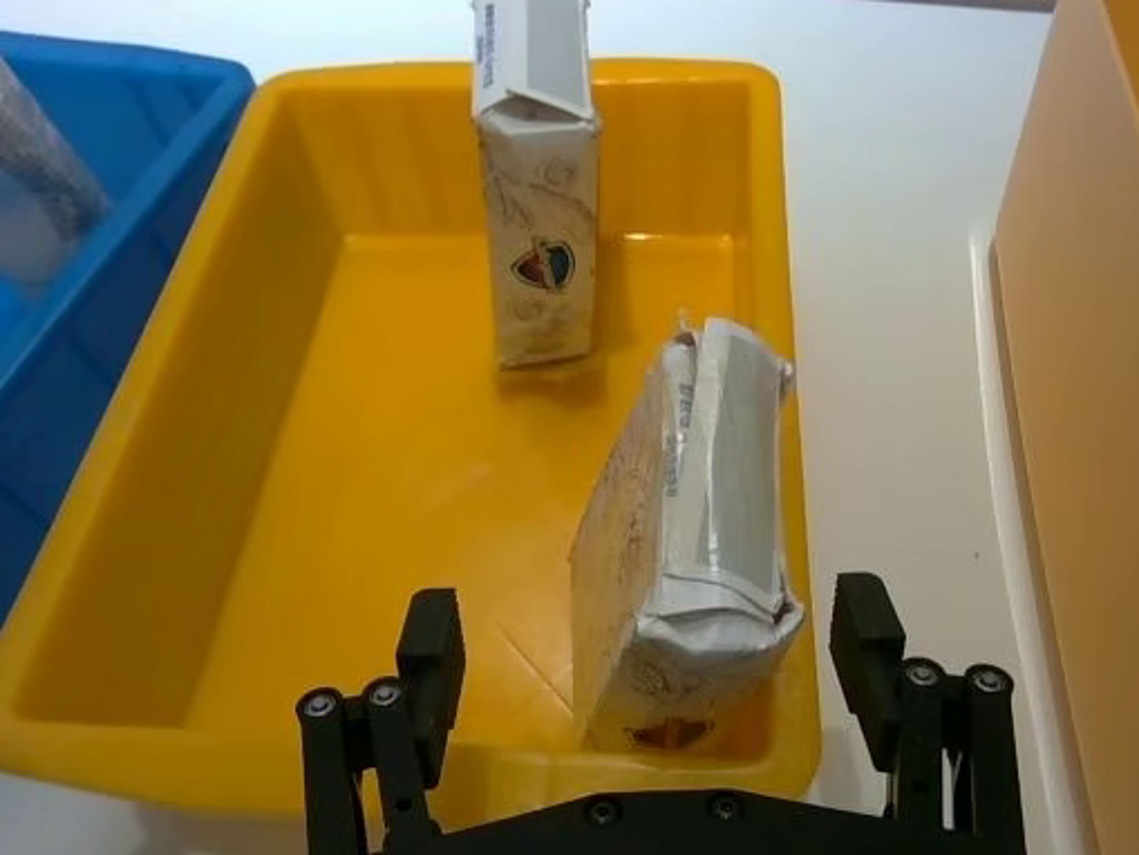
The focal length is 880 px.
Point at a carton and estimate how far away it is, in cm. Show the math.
Pixel: (535, 119)
Edge pixels: (481, 175), (597, 164)
Size in pixels = sqrt((597 - 481)^2 + (175 - 164)^2) = 117 px
Physical size ≈ 3.3 cm
Depth = focal length * physical size / size in pixels = 880 * 3.3 / 117 = 24.8 cm
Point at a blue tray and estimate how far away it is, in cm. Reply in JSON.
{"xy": [14, 377], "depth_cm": 24.4}
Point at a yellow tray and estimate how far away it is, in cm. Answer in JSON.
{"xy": [318, 451], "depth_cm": 31.0}
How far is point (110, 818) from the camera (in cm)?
24.9
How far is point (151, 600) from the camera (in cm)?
24.2
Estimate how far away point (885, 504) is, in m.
0.29
